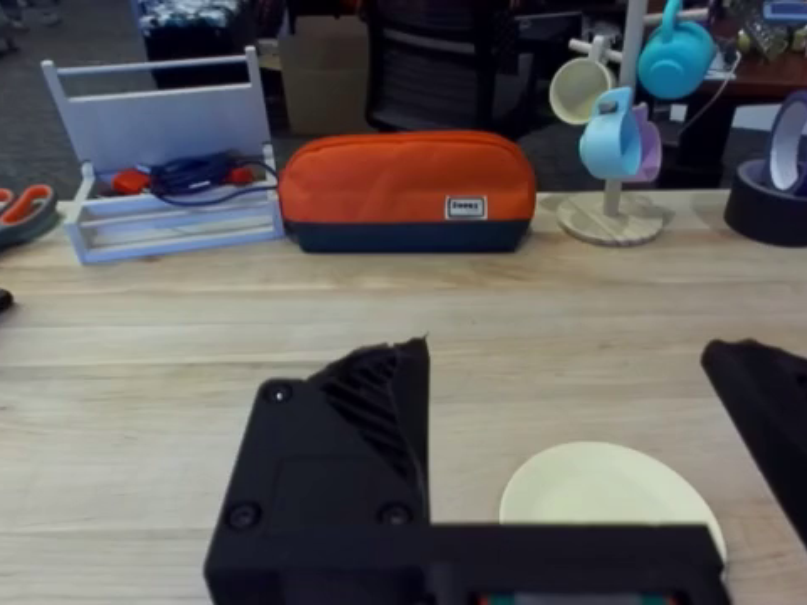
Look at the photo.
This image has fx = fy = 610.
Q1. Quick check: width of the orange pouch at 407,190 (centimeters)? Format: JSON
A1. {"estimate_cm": 10.5}

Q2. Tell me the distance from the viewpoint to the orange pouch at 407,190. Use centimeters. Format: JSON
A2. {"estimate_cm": 54.1}

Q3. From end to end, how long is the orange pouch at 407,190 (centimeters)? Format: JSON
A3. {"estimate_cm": 23.4}

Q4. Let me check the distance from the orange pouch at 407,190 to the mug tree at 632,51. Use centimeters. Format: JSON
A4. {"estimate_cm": 21.9}

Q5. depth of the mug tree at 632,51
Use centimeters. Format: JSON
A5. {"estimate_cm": 50.6}

